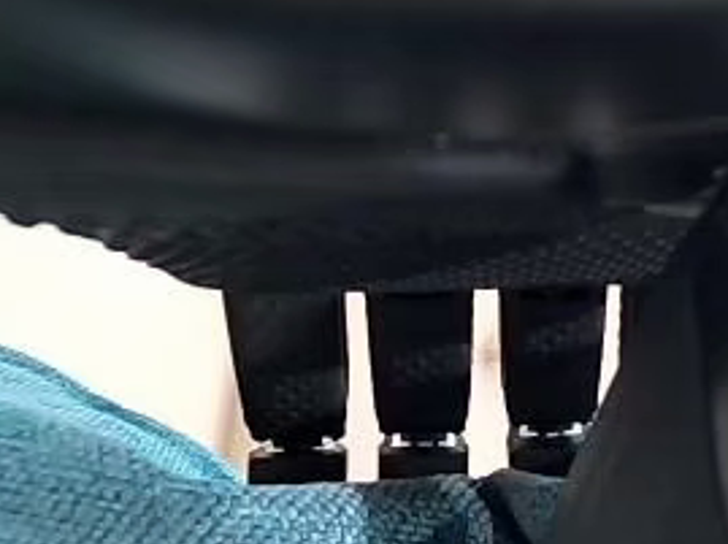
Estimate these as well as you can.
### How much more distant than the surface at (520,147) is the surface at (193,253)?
2.4 centimeters

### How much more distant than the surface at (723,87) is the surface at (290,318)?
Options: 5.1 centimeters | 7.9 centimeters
5.1 centimeters

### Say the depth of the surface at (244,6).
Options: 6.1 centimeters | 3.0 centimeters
6.1 centimeters

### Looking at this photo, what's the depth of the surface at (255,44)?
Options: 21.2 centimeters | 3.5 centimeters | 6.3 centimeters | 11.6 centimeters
6.3 centimeters

